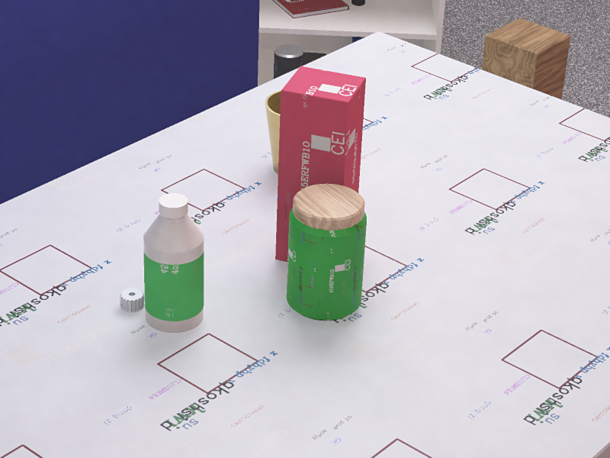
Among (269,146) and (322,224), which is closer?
(322,224)

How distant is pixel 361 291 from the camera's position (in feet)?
5.369

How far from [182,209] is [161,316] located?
0.408 ft

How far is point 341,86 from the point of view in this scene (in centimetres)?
163.0

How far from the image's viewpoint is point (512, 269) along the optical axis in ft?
5.684

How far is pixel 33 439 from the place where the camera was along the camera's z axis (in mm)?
1440

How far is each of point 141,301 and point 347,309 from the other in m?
0.223

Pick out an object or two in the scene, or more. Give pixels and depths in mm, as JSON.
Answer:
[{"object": "bottle", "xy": [174, 268], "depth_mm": 1556}, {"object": "jar", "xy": [326, 252], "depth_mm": 1576}]

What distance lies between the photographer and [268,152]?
1.952 m

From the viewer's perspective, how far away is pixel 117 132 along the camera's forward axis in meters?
2.312

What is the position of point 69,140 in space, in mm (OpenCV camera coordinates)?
(-352, -132, 2237)

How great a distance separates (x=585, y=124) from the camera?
6.744ft

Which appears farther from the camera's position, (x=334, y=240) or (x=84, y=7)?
(x=84, y=7)

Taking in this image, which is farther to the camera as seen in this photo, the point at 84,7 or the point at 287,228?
the point at 84,7

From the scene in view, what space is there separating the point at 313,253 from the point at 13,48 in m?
0.708

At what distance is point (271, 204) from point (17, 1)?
502mm

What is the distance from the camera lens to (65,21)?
214.3 centimetres

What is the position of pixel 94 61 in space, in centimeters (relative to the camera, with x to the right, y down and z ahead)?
(-31.1, -24.7, 221.6)
